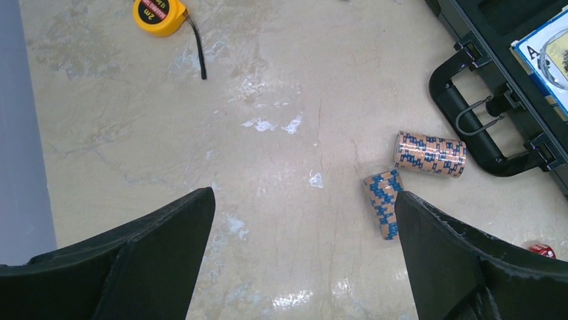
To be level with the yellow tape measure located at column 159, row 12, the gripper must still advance 293 millimeters.
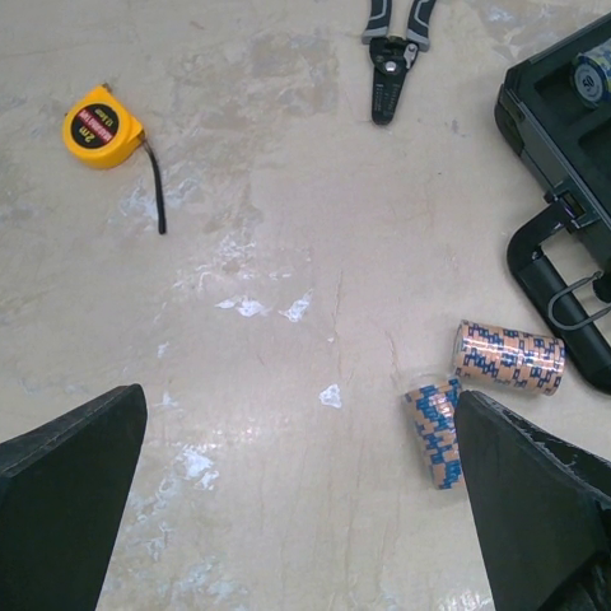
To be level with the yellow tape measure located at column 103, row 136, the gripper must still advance 312 millimeters.
